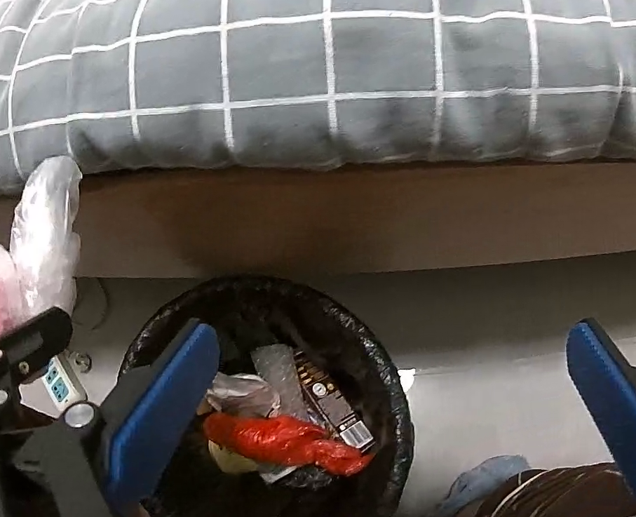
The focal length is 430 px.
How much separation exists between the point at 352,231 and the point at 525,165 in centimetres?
13.5

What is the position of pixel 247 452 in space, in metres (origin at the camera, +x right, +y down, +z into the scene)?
(-0.085, 0.214, 0.441)

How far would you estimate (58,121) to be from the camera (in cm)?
19.5

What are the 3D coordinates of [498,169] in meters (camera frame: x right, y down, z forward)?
(0.108, -0.053, 0.239)

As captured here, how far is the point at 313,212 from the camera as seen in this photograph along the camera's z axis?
29.3 cm

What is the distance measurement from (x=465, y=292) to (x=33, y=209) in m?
0.594

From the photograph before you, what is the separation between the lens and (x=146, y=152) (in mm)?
203

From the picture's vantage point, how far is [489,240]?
333 mm

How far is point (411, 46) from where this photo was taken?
0.167m

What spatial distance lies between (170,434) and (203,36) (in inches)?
6.50

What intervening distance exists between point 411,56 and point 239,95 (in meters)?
0.078

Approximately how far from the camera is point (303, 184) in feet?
0.853

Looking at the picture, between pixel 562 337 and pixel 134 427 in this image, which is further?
pixel 562 337

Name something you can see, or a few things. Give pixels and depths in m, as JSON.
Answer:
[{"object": "bin", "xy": [386, 393], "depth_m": 0.357}, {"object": "grey checked bed cover", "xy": [386, 29], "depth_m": 0.165}, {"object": "red plastic bag", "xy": [287, 439], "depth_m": 0.430}, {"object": "blue slipper", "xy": [476, 479], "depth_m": 0.483}]

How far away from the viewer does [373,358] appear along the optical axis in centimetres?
36.2

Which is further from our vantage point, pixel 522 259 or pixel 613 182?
pixel 522 259

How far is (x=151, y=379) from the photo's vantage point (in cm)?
9.0
